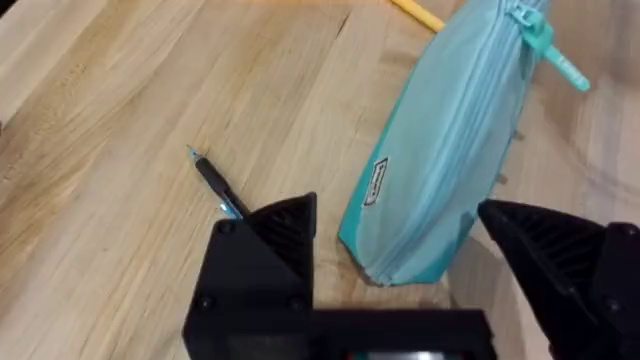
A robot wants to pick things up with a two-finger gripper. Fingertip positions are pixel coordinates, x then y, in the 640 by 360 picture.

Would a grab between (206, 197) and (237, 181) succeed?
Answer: Yes

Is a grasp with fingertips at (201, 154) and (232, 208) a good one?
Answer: No

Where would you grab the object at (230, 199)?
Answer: [[200, 201], [238, 170]]

